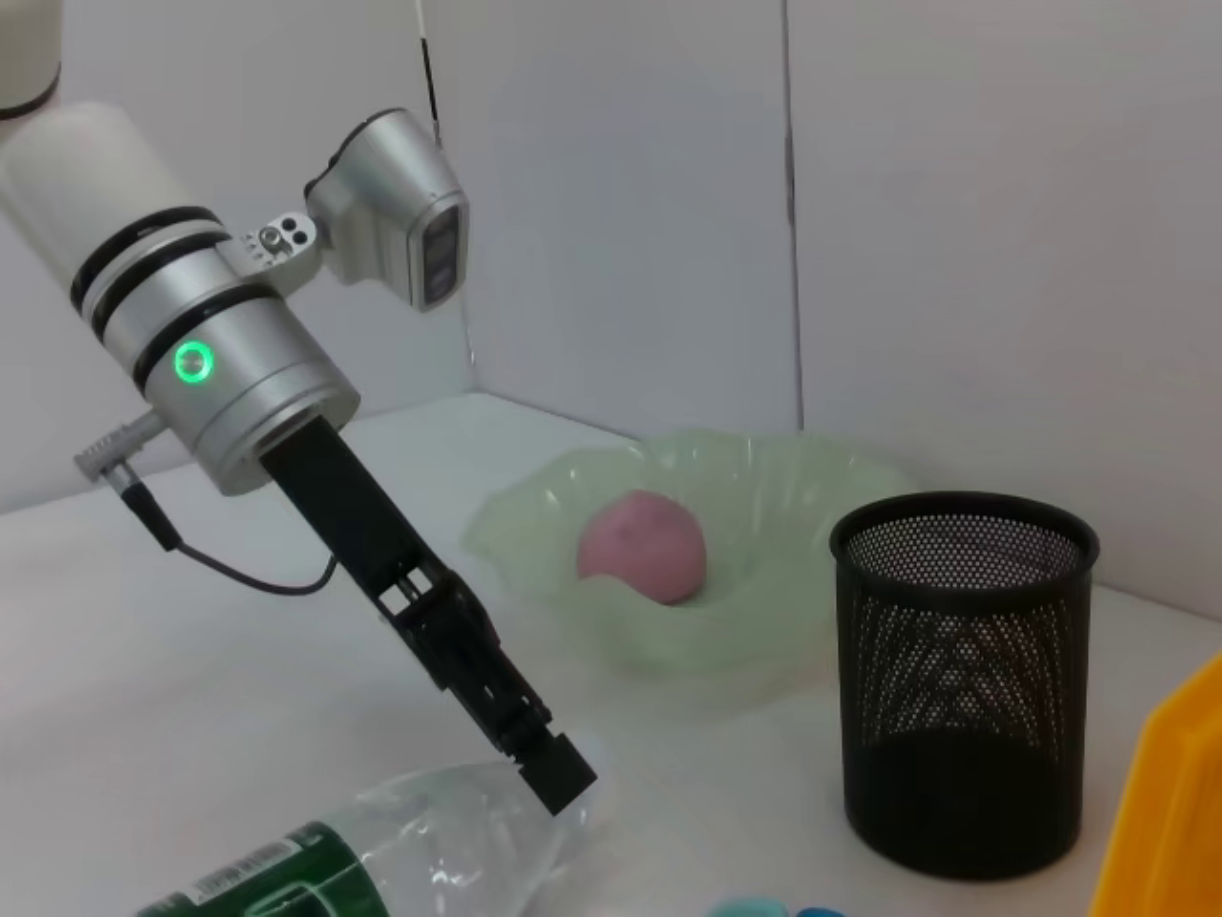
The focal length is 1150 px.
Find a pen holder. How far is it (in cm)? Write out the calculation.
Position in the image: (965, 669)
Opposite edges: (942, 877), (967, 494)
Size in pixels = √((967 - 942)² + (877 - 494)²) = 384 px
True size ≈ 12.8 cm
Depth = focal length × true size / size in pixels = 1150 × 12.8 / 384 = 38.3 cm
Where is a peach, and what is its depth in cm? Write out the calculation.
Position in the image: (644, 545)
Opposite edges: (586, 525), (706, 563)
Size in pixels = √((706 - 586)² + (563 - 525)²) = 126 px
True size ≈ 6.5 cm
Depth = focal length × true size / size in pixels = 1150 × 6.5 / 126 = 59.3 cm
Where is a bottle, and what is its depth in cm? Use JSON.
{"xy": [365, 862], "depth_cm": 34.3}
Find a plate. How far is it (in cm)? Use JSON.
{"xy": [764, 612], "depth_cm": 50.3}
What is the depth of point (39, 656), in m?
0.59
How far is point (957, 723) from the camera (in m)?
0.36
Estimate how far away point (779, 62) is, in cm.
61.8
